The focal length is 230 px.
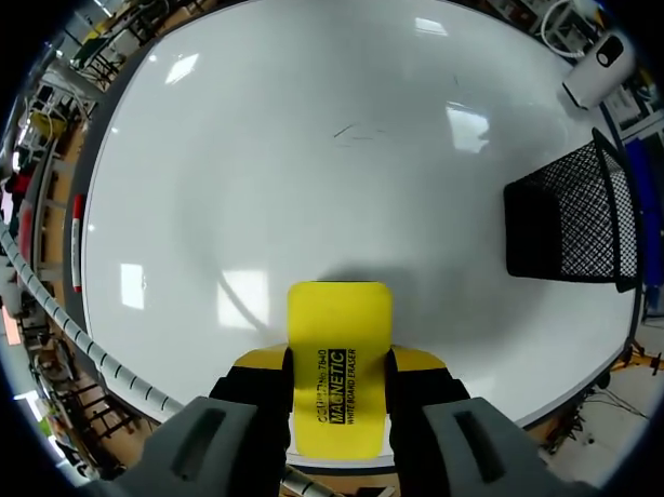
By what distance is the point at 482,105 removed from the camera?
14.1cm

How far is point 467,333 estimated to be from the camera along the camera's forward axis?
0.430 feet

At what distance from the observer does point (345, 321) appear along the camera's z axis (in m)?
0.098

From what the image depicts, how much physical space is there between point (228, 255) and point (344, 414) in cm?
12.2

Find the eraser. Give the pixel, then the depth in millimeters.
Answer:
(340, 321), 98 millimeters

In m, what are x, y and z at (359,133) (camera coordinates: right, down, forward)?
(0.019, -0.081, 0.146)

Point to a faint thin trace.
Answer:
(362, 137)

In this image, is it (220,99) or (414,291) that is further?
(220,99)

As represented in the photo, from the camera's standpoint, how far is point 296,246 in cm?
14.3

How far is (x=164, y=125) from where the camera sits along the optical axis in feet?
0.531

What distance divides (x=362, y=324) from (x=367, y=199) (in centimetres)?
8.0

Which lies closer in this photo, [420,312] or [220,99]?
[420,312]

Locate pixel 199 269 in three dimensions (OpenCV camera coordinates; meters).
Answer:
(-0.098, 0.015, 0.148)

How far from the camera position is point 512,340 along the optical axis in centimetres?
12.7

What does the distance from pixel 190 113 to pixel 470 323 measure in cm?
29.6

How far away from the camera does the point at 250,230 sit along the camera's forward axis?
5.76 inches

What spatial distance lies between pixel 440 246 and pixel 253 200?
12.9 cm

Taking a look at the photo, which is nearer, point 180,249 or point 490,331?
point 490,331

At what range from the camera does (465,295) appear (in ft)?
0.437

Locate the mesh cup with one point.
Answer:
(567, 216)
